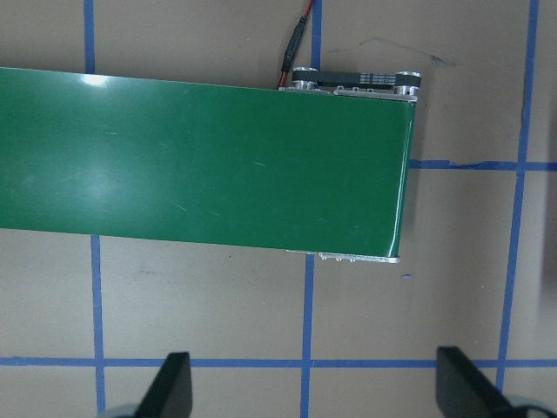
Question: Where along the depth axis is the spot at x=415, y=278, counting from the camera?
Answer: about 0.473 meters

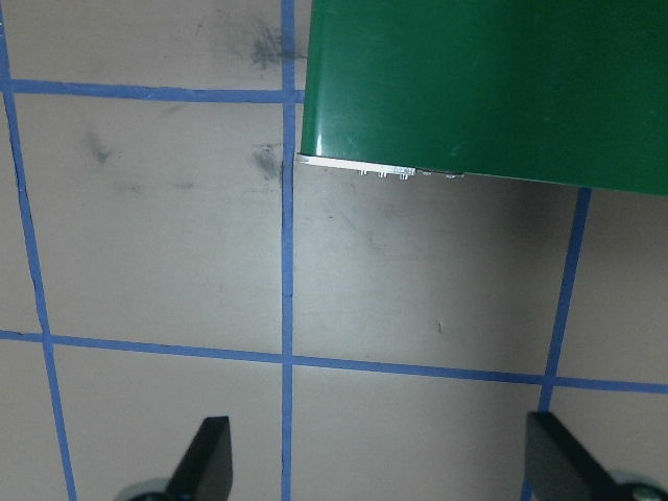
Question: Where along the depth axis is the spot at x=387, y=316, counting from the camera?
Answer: about 0.437 meters

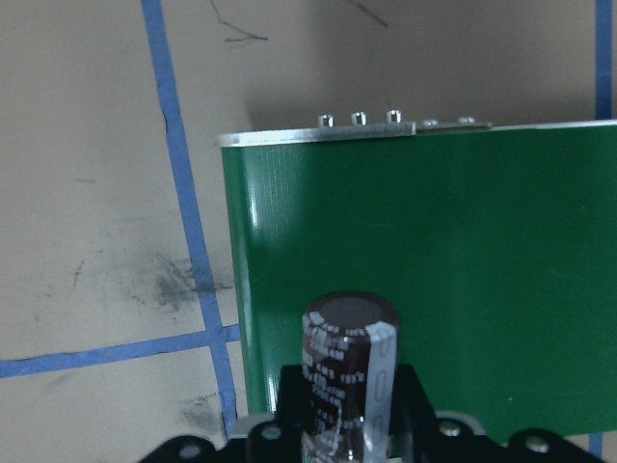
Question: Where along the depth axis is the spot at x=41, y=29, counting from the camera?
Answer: about 0.230 meters

